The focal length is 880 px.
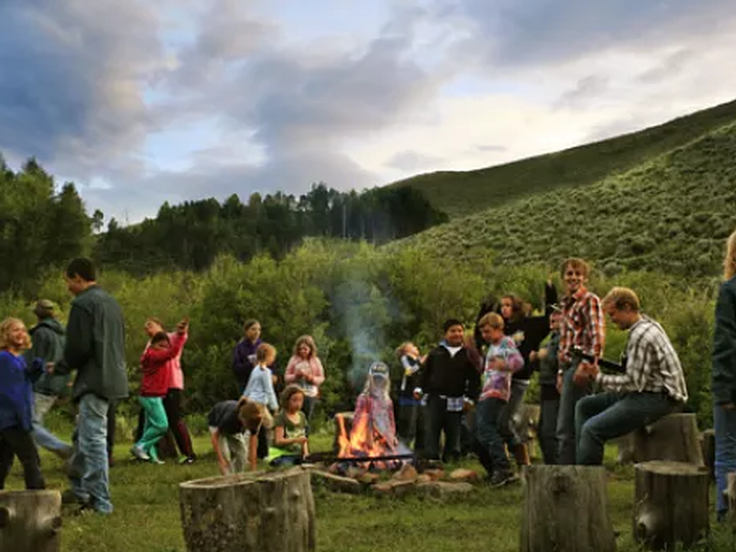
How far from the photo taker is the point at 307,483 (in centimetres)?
590

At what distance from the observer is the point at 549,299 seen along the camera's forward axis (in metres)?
9.60

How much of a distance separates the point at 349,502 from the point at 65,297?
30.2 m

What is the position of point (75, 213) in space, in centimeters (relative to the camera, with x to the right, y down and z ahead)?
(-1442, -305, 4346)

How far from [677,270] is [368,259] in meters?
16.3

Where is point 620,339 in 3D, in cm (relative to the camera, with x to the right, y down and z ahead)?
(509, 129, 1767)

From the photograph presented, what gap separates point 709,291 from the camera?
27.3 metres

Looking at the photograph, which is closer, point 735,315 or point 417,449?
point 735,315

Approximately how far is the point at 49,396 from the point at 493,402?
5.02 meters

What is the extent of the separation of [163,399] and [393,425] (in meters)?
3.32

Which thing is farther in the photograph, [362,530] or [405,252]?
[405,252]

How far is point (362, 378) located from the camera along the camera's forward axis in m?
19.3

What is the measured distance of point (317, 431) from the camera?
63.9ft

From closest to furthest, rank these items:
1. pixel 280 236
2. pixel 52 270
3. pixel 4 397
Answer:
pixel 4 397
pixel 52 270
pixel 280 236

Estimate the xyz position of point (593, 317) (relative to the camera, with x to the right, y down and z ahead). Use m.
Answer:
(2.11, 0.39, 8.22)

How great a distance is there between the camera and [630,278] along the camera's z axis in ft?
95.9

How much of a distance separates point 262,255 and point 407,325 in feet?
15.8

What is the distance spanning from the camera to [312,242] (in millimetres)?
27035

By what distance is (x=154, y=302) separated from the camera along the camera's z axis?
92.8ft

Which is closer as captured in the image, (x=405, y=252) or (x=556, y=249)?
(x=405, y=252)

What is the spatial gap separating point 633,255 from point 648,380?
115 ft

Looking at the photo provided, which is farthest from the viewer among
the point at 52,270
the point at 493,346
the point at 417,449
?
the point at 52,270

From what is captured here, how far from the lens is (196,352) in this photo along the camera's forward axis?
2333 centimetres
